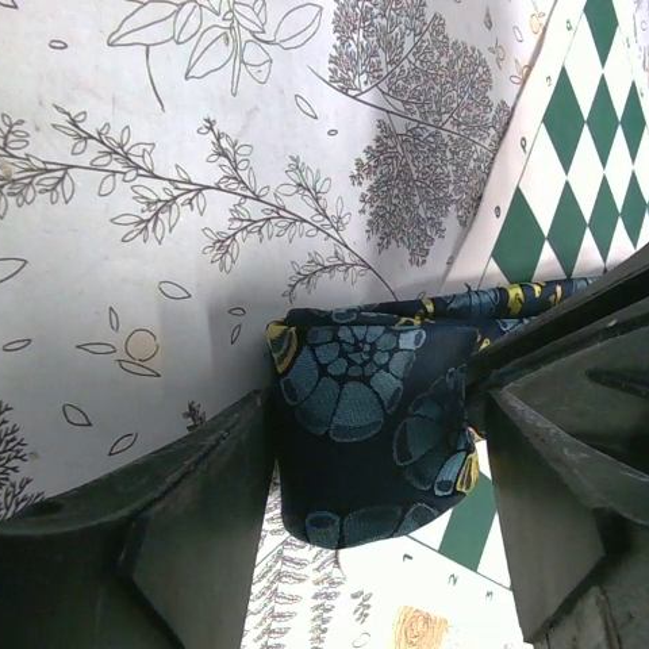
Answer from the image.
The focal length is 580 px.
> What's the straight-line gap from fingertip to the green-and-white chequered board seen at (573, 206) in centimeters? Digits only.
19.4
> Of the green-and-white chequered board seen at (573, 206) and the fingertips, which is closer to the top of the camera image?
the green-and-white chequered board seen at (573, 206)
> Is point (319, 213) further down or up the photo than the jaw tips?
up
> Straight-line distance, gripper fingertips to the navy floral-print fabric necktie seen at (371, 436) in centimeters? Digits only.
2.1
